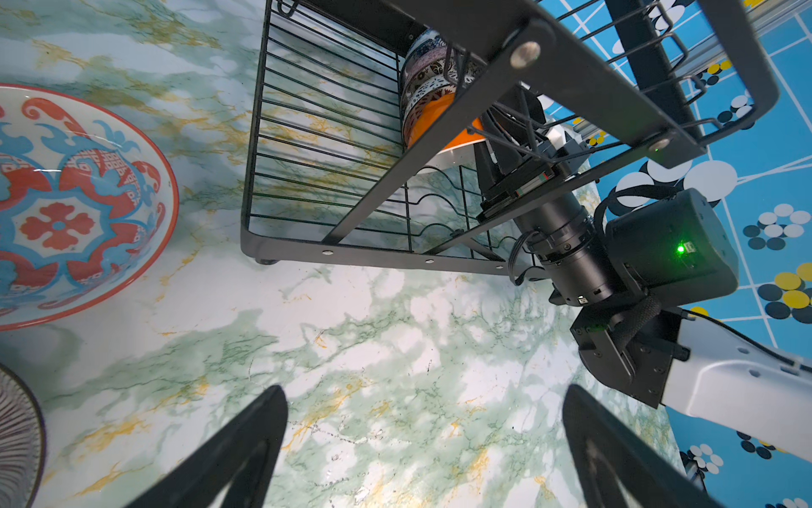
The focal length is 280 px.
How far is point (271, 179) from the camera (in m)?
0.27
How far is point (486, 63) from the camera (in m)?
0.09
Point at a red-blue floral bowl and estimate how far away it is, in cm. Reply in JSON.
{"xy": [89, 186], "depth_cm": 19.2}
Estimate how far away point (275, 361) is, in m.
0.23
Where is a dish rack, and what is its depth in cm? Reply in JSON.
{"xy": [345, 200], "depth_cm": 30.6}
